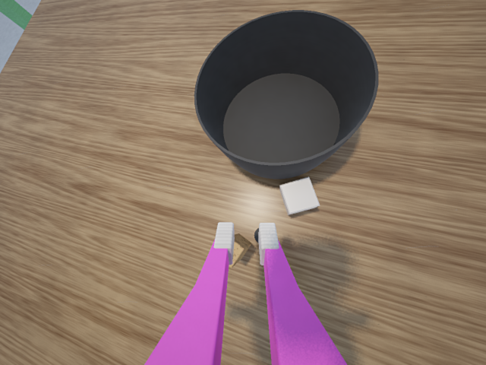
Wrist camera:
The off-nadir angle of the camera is 17°.
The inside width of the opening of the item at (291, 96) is 0.16 meters.
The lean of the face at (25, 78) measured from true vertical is 90°.
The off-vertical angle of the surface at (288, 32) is 3°.
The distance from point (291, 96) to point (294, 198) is 0.14 meters.
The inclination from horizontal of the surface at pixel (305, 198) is 0°.
